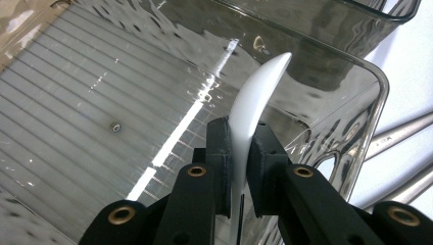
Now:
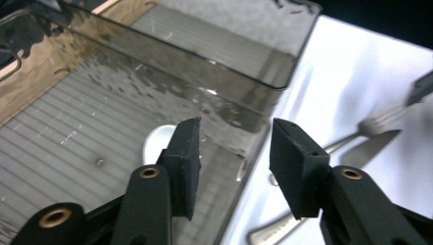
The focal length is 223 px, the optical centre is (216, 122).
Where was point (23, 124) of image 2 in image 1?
[21, 76]
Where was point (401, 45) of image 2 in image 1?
out of view
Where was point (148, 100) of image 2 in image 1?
[174, 42]
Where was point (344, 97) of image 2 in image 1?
out of view
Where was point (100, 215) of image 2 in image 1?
on the gripper
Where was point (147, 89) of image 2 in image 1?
[174, 26]
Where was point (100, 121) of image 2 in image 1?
[113, 73]
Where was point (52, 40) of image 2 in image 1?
out of view
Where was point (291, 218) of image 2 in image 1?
hidden
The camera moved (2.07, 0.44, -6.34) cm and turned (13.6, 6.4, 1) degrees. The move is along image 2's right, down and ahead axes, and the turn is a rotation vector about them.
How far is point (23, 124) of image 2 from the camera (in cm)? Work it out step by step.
In image 1: (21, 76)
Lens distortion: small
With the camera's turn undone = (21, 76) rotated by (-13.6, -6.4, -1) degrees = (-24, 131)
Shift in x = -24 - 23 = -47 px
Pixels from centre = -24 - 216 = -240 px
Depth = (focal length * move right - pixels from centre * move ahead) / shift = (223 * 2.07 - (-240) * (-6.34)) / (-47) = (461.61 - 1521.6) / (-47) = -1059.99 / (-47) = 22.6 cm
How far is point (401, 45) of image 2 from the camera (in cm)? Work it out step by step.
In image 1: out of view, so can't triangulate
Depth by eye ≈ 35.5 cm
